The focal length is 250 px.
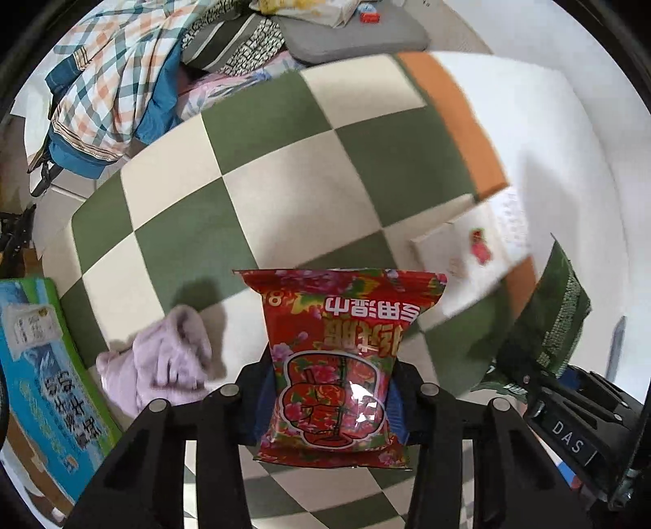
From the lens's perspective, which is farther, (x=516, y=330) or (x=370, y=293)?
(x=516, y=330)

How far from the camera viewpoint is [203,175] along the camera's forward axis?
0.142m

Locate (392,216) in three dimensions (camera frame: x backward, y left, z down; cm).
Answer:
(-15.4, -4.2, -3.9)

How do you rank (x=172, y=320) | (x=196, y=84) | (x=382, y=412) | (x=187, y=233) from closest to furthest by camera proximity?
1. (x=382, y=412)
2. (x=172, y=320)
3. (x=187, y=233)
4. (x=196, y=84)

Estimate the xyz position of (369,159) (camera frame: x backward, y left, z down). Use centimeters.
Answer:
(-14.9, -2.8, -7.7)

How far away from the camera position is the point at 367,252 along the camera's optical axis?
0.505 ft

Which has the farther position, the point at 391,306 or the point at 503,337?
the point at 503,337

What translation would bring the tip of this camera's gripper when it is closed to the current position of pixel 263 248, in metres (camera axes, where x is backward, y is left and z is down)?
(-0.019, 0.039, -0.052)

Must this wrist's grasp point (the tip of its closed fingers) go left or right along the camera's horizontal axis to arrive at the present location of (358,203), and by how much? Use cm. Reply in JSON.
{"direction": "right", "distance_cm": 2.0}

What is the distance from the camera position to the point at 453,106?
0.150 m

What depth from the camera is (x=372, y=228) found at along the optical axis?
6.03 inches

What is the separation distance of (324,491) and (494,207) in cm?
28.3

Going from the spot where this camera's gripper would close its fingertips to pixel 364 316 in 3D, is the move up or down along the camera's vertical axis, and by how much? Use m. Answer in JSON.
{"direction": "up", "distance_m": 0.020}

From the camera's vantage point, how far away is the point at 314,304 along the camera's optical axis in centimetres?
9.5

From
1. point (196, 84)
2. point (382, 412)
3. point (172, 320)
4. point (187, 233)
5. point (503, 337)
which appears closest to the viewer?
point (382, 412)

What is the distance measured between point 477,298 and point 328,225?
12.1 centimetres

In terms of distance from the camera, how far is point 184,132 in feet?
0.451

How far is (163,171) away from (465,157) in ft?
0.734

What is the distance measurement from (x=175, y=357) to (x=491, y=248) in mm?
214

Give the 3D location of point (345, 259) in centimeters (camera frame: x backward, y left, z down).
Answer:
(-15.3, -1.2, -1.1)

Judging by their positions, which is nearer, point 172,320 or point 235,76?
point 172,320

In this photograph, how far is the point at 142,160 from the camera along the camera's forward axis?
0.136 metres

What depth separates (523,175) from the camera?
0.160m

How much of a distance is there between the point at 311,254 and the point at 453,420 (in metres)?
0.118

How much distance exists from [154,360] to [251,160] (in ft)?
0.440

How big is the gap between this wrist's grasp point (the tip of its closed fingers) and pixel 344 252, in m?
0.056

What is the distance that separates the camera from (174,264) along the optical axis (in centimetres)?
14.6
